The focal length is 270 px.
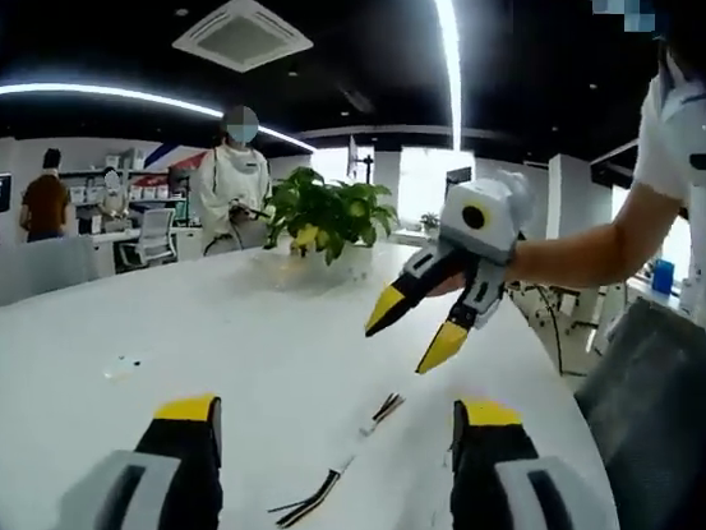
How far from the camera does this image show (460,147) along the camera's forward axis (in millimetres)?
4891

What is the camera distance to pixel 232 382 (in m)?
0.279

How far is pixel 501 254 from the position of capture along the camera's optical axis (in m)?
0.223

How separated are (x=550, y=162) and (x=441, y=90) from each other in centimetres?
275.5

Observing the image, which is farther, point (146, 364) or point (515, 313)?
point (515, 313)

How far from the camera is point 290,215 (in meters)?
0.710

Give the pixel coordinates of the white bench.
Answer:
(90,342)

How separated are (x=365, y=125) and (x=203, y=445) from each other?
5.667 meters

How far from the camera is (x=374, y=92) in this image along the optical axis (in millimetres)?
3477

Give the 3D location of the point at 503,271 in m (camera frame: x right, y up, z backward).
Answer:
(0.145, -0.005, -0.231)

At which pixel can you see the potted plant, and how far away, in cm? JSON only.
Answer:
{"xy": [326, 212], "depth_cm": 68.5}

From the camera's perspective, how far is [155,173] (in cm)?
420.7

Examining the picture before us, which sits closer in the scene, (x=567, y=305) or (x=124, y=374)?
(x=124, y=374)

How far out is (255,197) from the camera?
1.395 m

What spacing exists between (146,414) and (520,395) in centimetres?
45.2

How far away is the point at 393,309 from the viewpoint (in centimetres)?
22.8

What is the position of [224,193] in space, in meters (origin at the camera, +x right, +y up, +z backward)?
(-0.686, 0.391, -1.295)

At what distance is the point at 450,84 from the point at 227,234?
2.896 m

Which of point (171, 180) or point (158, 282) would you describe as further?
point (171, 180)
